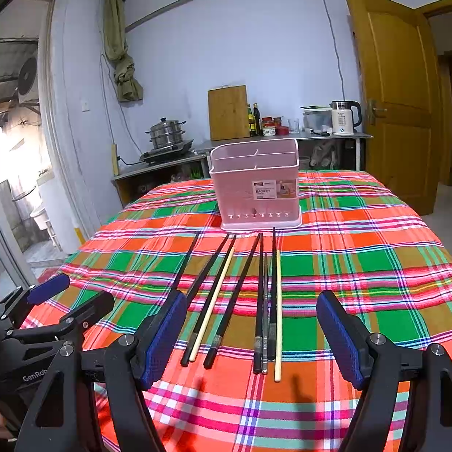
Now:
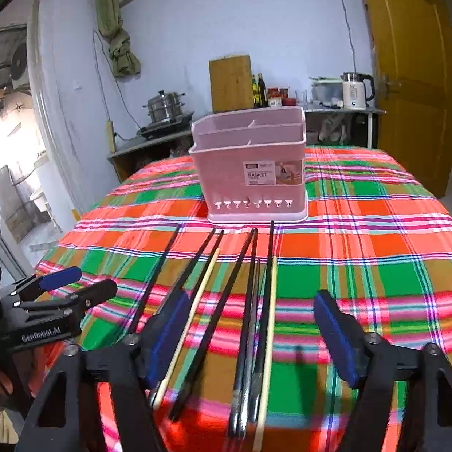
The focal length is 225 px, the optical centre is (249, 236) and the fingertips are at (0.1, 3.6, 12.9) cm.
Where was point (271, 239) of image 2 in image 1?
[274, 239]
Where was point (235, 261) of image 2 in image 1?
[247, 255]
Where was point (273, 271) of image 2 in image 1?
[277, 260]
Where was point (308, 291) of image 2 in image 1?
[305, 272]
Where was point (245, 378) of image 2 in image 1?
[263, 330]
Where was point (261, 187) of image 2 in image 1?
[265, 200]
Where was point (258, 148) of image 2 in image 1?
[262, 170]
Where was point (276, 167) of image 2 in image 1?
[277, 185]
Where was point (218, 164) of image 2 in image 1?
[232, 182]
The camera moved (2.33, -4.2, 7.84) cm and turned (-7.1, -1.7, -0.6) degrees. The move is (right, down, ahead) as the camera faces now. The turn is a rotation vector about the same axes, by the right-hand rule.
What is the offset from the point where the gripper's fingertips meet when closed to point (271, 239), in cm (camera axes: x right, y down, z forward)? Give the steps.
Match in image 1: (274, 239)
Lens distortion: small
Without the rotation = (274, 239) rotated by (7.1, 1.7, 0.6) degrees = (281, 211)
Parallax in y = 211 - 239 = -28 px
Pixels from centre = 211 - 236 = -25 px
Depth = (focal length × move down - pixels from centre × move ahead) / parallax = (225 × (-4.2) - (-25) × 7.84) / (-28) = (-945 - (-196)) / (-28) = -749 / (-28) = 26.8 cm
Right of the camera = (x - centre x) × depth / focal length = (271 - 249) × 26.8 / 225 = 2.6 cm
Down from the camera = (y - centre y) × depth / focal length = (239 - 236) × 26.8 / 225 = 0.4 cm
Offset = (right, down, depth) - fingertips = (2.6, 0.4, 26.8) - (0.1, 3.6, 12.9) = (2.5, -3.2, 13.9) cm
Between the fingers? no
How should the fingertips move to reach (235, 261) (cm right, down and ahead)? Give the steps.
Match in image 1: (247, 255)
Lens distortion: small
Without the rotation = (247, 255) rotated by (7.1, 1.7, 0.6) degrees = (254, 227)
Parallax in y = 227 - 261 = -34 px
Pixels from centre = 227 - 236 = -9 px
Depth = (focal length × move down - pixels from centre × move ahead) / parallax = (225 × (-4.2) - (-9) × 7.84) / (-34) = (-945 - (-70.56)) / (-34) = -874.44 / (-34) = 25.7 cm
Right of the camera = (x - centre x) × depth / focal length = (235 - 249) × 25.7 / 225 = -1.6 cm
Down from the camera = (y - centre y) × depth / focal length = (261 - 236) × 25.7 / 225 = 2.9 cm
Offset = (right, down, depth) - fingertips = (-1.6, 2.9, 25.7) - (0.1, 3.6, 12.9) = (-1.7, -0.7, 12.8) cm
Between the fingers? no
